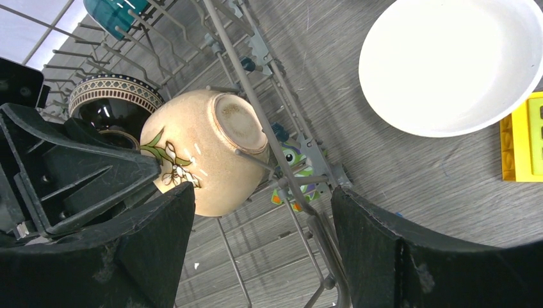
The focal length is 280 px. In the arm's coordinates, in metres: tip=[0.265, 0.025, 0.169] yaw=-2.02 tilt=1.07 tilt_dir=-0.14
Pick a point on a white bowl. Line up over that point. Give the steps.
White bowl: at (451, 67)
Where the gripper would land: (338, 190)
Error right in the picture ≈ 0.102 m
Error up in the picture ≈ 0.091 m
Picture right, in the arm's axes = (cos(yaw), sin(yaw)) = (cos(-2.02), sin(-2.02)) = (-0.434, -0.901)
Picture up, in the arm's axes = (-sin(yaw), cos(yaw)) = (0.901, -0.434)
Move = error right · picture right + error up · picture up = 0.102 · (-0.434, -0.901) + 0.091 · (0.901, -0.434) = (0.038, -0.131) m
Target = tip + move = (0.265, 0.025) + (0.038, -0.131) = (0.303, -0.106) m
Length of the move = √(0.038² + (-0.131)²) = 0.136 m
Lined up before moving (within 0.02 m)? 0.136 ≥ 0.02, so no
